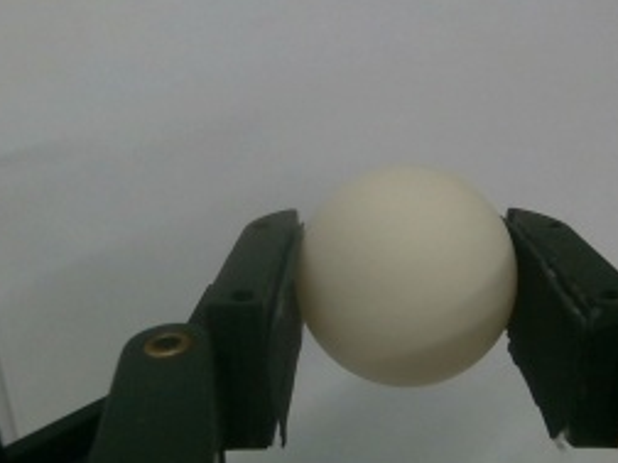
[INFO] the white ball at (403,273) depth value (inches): 2.8
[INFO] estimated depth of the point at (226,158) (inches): 8.5
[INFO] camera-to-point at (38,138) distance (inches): 8.3
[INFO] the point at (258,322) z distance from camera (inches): 2.8
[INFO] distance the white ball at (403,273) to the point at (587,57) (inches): 10.8
